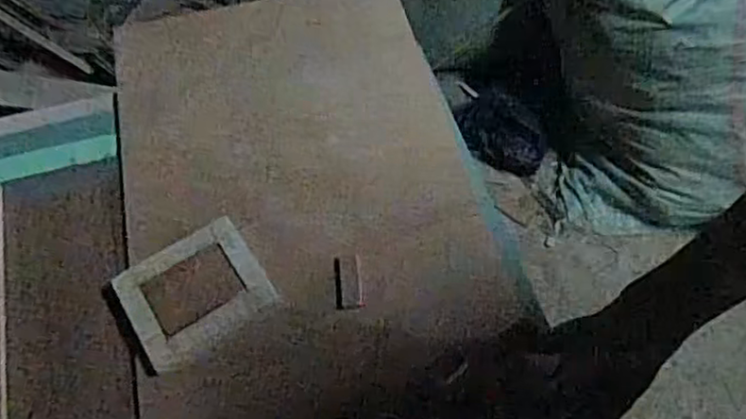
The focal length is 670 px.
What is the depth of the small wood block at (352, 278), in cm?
59.6
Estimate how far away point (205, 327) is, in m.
0.580
